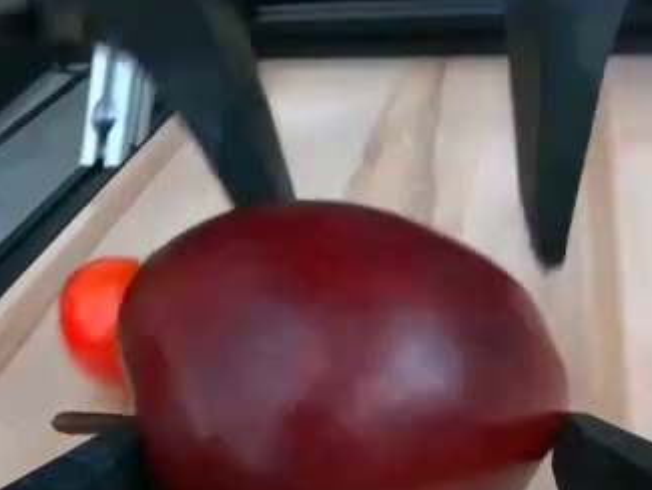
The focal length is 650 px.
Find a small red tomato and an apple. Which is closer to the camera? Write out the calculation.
Small red tomato: at (95, 290), depth ≈ 15.7 cm
Apple: at (344, 366), depth ≈ 8.6 cm
Depths: 8.6 < 15.7
Answer: apple
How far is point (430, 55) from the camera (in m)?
0.315
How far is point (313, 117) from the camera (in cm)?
28.2
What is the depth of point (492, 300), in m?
0.098
